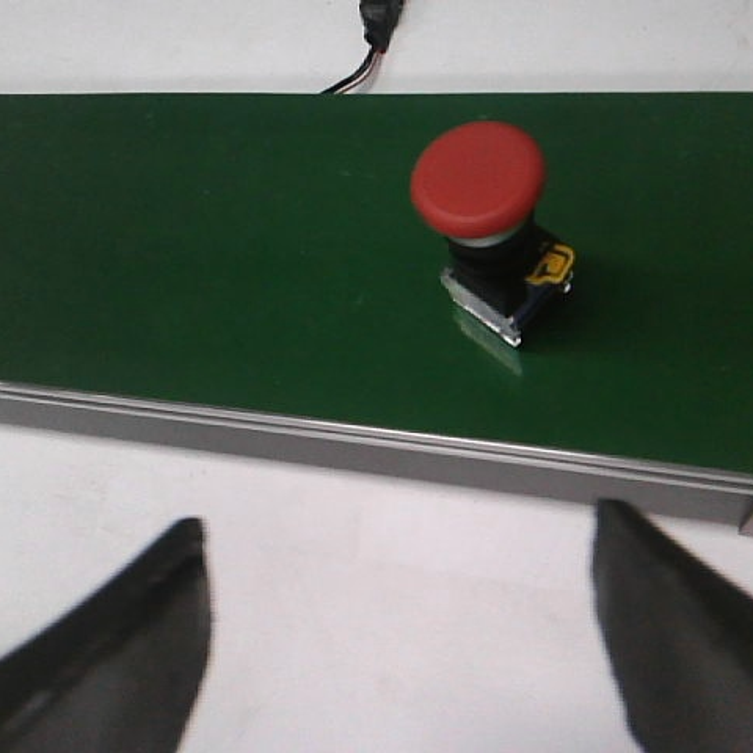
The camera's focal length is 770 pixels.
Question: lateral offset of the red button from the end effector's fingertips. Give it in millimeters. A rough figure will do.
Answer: 19 mm right

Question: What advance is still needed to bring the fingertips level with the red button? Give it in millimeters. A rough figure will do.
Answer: 109 mm

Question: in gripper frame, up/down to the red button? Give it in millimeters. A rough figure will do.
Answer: 44 mm up

